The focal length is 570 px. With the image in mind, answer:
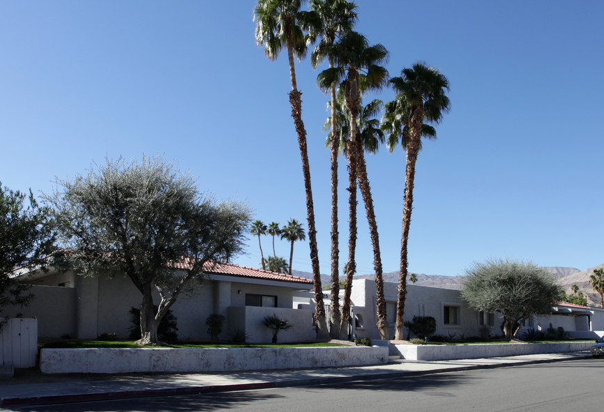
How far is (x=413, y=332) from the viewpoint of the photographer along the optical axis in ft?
106

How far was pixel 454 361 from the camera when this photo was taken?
2401cm

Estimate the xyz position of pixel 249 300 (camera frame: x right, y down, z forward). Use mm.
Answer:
(-2551, 4559, 27481)

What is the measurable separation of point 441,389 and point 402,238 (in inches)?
545

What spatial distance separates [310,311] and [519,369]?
33.3 feet

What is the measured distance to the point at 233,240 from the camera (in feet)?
63.5

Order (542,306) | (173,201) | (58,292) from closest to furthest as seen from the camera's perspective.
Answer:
(173,201)
(58,292)
(542,306)

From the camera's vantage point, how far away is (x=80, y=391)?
489 inches

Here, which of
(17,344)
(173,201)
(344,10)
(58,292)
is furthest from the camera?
(344,10)

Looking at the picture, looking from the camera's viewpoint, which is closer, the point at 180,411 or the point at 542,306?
the point at 180,411

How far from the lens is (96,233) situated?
57.2 ft

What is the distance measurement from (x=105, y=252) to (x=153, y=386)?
5724 mm

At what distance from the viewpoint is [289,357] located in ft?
61.4

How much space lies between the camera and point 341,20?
2616cm

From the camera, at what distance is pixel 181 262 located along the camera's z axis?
732 inches

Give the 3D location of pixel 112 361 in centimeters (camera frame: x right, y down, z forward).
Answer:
(-511, 419, 1531)

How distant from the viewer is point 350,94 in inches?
1024

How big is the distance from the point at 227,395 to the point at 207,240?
6565 millimetres

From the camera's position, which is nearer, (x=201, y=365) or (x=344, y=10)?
(x=201, y=365)

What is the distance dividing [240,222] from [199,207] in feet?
5.50

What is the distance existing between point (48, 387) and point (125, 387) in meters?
1.67

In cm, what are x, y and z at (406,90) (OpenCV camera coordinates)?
(509, -558, 2741)

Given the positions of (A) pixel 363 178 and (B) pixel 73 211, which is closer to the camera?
(B) pixel 73 211
